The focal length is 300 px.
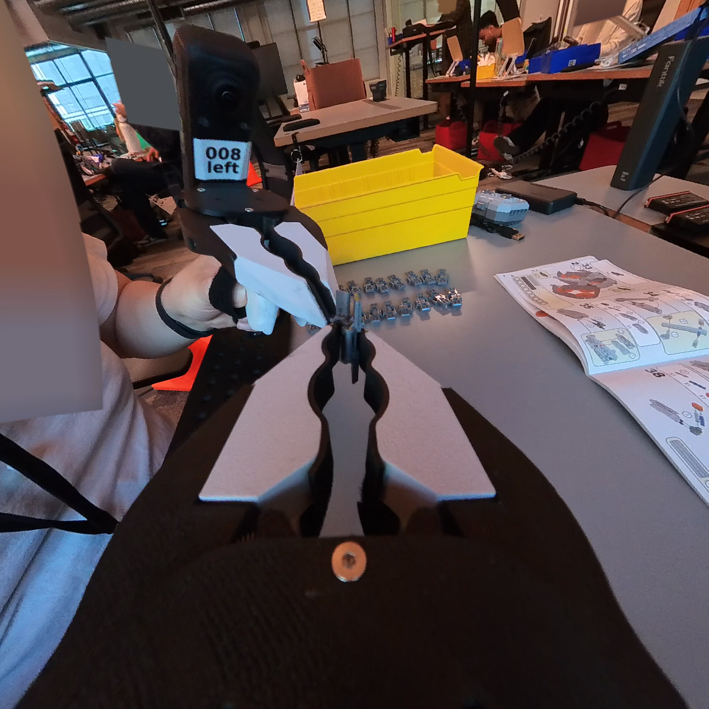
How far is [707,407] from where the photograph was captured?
21.4 centimetres

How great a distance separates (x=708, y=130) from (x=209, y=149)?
260.6 cm

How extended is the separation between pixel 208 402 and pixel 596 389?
344 millimetres

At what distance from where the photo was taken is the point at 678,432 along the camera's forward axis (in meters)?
0.206

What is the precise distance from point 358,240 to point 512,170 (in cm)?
334.0

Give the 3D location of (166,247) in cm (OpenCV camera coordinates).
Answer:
(-189.6, -108.1, 299.8)

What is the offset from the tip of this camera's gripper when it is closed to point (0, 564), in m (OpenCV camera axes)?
(-0.220, 0.144, 0.033)

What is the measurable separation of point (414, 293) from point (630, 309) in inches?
8.56

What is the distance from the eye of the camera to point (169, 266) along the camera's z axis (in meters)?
2.620

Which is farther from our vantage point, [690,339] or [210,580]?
[690,339]

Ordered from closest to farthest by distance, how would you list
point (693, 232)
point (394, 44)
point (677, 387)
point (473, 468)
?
point (473, 468) → point (677, 387) → point (693, 232) → point (394, 44)

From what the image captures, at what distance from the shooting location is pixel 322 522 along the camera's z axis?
0.208 meters

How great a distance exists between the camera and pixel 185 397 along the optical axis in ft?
4.490

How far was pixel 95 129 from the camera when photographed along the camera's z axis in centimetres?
468.1

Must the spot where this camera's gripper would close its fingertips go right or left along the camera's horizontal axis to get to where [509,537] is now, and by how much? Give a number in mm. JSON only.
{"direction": "right", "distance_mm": 31}

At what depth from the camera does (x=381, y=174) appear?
1.899ft

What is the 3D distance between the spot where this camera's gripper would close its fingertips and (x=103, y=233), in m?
2.714

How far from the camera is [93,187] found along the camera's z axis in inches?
104.88

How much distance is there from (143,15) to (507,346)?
8.131 m

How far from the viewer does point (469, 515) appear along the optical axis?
0.199 ft

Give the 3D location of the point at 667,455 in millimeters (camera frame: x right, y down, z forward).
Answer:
(209, 67, 198)

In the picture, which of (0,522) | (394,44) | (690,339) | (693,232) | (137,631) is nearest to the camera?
(137,631)

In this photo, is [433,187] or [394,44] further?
[394,44]

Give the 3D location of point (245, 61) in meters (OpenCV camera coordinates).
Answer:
(-0.063, -0.169, 0.171)

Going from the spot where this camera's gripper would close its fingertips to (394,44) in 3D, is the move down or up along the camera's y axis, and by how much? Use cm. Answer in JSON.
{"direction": "up", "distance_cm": 486.4}

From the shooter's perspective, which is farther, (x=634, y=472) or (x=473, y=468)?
(x=634, y=472)
